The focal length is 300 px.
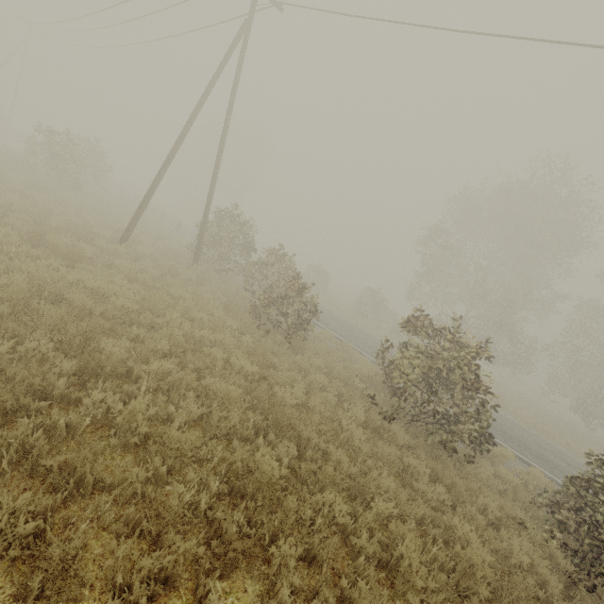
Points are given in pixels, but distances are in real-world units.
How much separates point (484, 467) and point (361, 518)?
5.00 metres

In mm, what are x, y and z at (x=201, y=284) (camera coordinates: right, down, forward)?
(-4282, -744, 12867)

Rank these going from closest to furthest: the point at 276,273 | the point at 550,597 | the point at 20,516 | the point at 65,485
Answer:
the point at 20,516 < the point at 65,485 < the point at 550,597 < the point at 276,273

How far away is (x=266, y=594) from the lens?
324 centimetres

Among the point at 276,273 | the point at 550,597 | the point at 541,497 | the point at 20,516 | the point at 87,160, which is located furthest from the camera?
the point at 87,160

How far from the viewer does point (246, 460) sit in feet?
15.2

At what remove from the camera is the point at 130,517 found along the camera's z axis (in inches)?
124

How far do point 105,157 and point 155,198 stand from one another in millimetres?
24033

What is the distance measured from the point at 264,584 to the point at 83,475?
7.57ft

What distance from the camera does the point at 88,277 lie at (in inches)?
289

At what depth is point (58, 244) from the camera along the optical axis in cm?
931

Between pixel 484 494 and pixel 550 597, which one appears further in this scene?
pixel 484 494

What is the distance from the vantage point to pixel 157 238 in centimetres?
1728

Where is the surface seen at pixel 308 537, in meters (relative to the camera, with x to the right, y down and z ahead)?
(0.08, 2.96, 3.79)

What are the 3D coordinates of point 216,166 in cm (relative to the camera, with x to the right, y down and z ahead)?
(-387, -613, 1368)

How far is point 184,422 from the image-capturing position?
4.60 m

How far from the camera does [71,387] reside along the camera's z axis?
420 cm

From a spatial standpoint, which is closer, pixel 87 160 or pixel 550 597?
pixel 550 597

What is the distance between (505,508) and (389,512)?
4.28 metres

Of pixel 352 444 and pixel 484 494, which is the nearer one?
pixel 352 444
